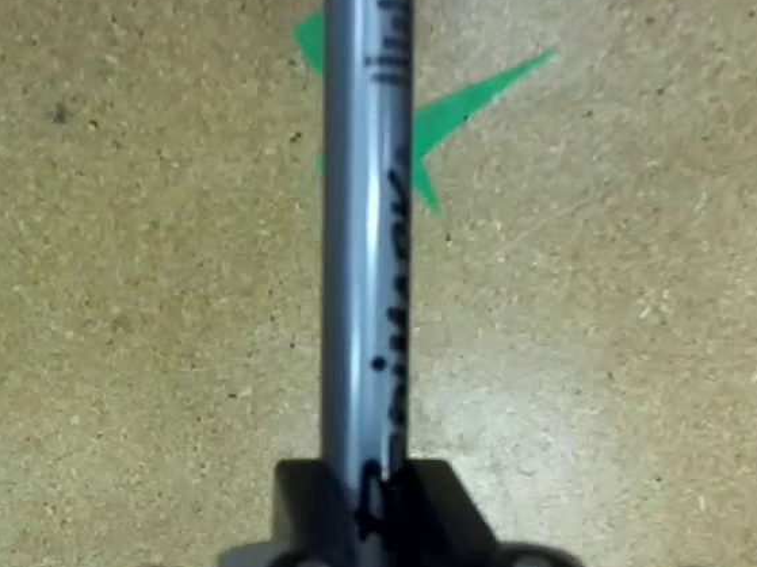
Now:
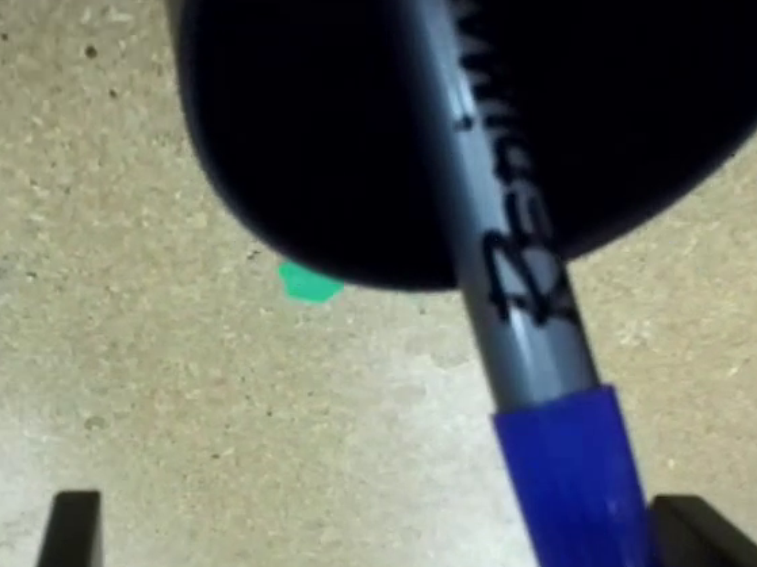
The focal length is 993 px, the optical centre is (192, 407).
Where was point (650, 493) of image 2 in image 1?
[678, 539]
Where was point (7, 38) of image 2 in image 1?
out of view
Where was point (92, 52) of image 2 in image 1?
out of view
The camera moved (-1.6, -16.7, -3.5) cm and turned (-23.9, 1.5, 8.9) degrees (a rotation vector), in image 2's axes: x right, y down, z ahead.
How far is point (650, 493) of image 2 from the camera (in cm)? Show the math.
In image 1: (678, 539)
Lens distortion: small
Corrected for the turn = (678, 539) rotated by (23.9, -1.5, -8.9) degrees = (651, 39)
Disparity in y = 39 - 493 = -454 px
Pixels from centre = 39 - 407 = -368 px
Depth = (focal length * move down - pixels from centre * move ahead) / disparity = (993 * (-16.7) - (-368) * (-3.5)) / (-454) = (-16583.1 - 1288) / (-454) = -17871.1 / (-454) = 39.4 cm
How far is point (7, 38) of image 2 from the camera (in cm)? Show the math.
In image 1: out of view, so can't triangulate
Depth: about 23.5 cm
